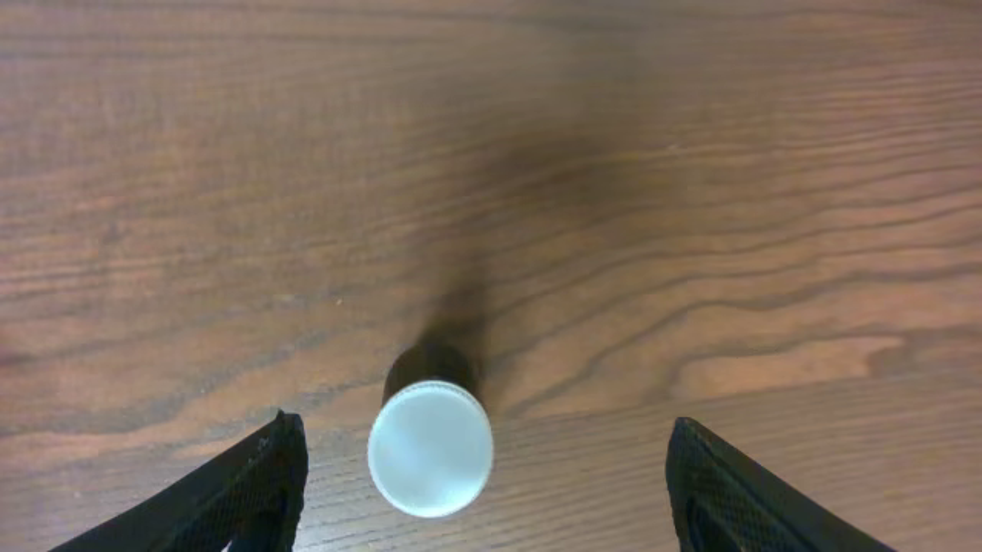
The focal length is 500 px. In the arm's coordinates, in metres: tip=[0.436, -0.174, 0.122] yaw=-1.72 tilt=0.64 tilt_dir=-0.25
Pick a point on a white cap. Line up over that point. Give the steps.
White cap: pixel (431, 442)
Spot straight below the gripper: (478, 441)
Error right in the picture ≈ -0.011 m
Error up in the picture ≈ 0.000 m
Picture right, in the arm's axes = (cos(yaw), sin(yaw)) = (cos(-1.72), sin(-1.72)) = (-0.149, -0.989)
Picture up, in the arm's axes = (-sin(yaw), cos(yaw)) = (0.989, -0.149)
Move = error right × picture right + error up × picture up = -0.011 × (-0.149, -0.989) + 0.000 × (0.989, -0.149) = (0.002, 0.011) m
New position = tip + move = (0.436, -0.174) + (0.002, 0.011) = (0.438, -0.163) m
Length of the move = √(0.002² + 0.011²) = 0.011 m
Lined up to begin with (within 0.02 m)? 0.011 < 0.02, so yes
